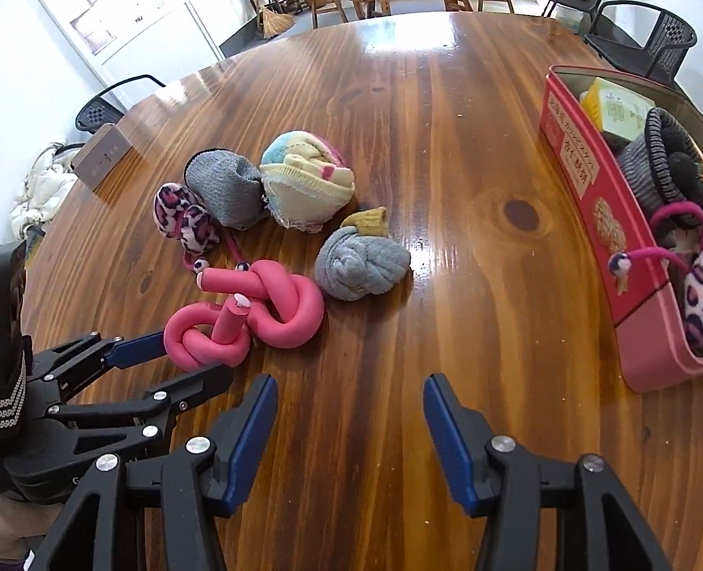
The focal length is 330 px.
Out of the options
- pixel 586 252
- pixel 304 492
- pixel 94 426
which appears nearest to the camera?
pixel 94 426

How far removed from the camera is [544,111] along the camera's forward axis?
212 millimetres

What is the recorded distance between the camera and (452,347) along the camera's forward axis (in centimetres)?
17.1

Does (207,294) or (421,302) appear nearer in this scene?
(421,302)

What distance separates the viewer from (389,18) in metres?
0.432

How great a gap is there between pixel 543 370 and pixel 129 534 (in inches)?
7.40

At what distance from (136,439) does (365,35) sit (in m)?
0.557

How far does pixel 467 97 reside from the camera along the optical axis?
26.9 centimetres

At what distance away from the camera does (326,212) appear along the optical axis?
0.680 ft

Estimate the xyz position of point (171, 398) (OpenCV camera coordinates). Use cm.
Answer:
(-9.1, 5.7, 14.0)

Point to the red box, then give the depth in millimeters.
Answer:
(617, 232), 137 millimeters

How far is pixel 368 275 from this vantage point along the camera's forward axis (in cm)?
17.3

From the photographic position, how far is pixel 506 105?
9.95 inches

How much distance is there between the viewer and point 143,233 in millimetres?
297

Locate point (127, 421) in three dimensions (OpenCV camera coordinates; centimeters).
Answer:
(-10.7, 6.4, 11.9)

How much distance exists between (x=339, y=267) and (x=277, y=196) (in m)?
0.064

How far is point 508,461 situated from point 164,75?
280.5 centimetres

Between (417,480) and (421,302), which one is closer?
(417,480)
